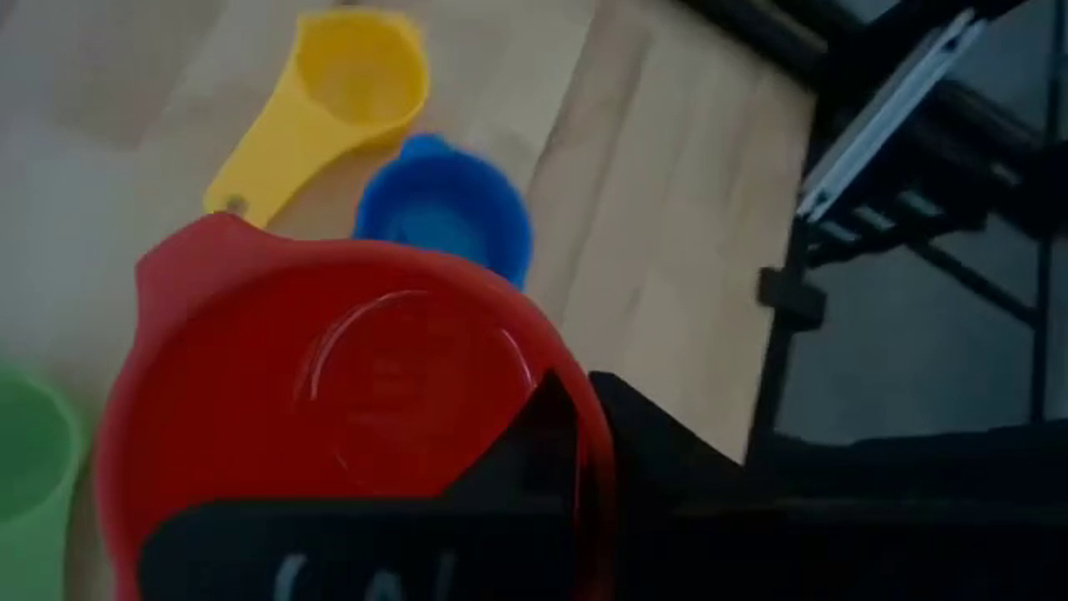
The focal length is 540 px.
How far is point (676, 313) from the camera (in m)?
0.353
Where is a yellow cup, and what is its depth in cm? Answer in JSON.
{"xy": [346, 101], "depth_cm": 27.5}
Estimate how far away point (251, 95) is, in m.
0.279
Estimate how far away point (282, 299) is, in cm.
9.5
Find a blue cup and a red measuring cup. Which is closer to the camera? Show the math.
Blue cup: at (439, 202), depth ≈ 28.0 cm
Red measuring cup: at (339, 359), depth ≈ 12.1 cm
Compare the depths: 12.1 < 28.0
Closer: red measuring cup
